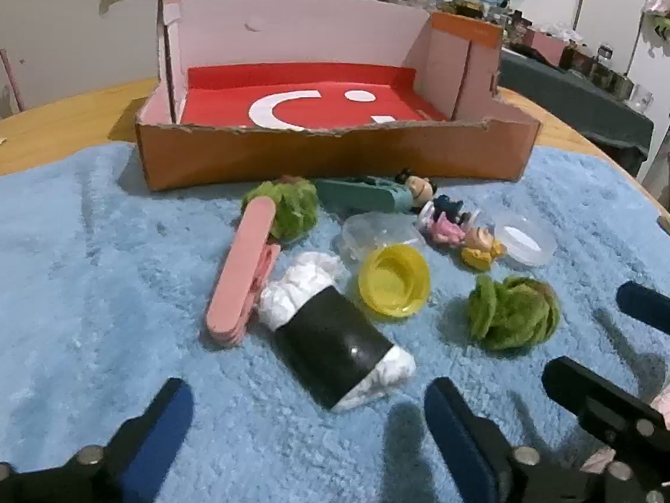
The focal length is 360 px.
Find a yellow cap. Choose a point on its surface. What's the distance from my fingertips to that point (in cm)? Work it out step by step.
Where the fingertips would meet: at (307, 380), depth ≈ 13.1 cm
Yellow cap: at (394, 273), depth ≈ 15.1 cm
Ahead = object depth - fingertip depth = 15.1 - 13.1 = 2.0 cm
Right of the fingertips ≈ 3.7 cm
Down from the fingertips ≈ -4.0 cm
Distance = sqrt(ahead^2 + right^2 + down^2) = sqrt(2.0^2 + 3.7^2 + (-4.0)^2) = 5.8 cm
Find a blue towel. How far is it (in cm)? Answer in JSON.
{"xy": [67, 295], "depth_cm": 14.5}
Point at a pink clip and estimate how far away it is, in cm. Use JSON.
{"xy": [250, 260], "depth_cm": 14.1}
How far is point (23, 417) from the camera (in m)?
0.103
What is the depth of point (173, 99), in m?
0.259
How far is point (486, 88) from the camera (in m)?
0.266
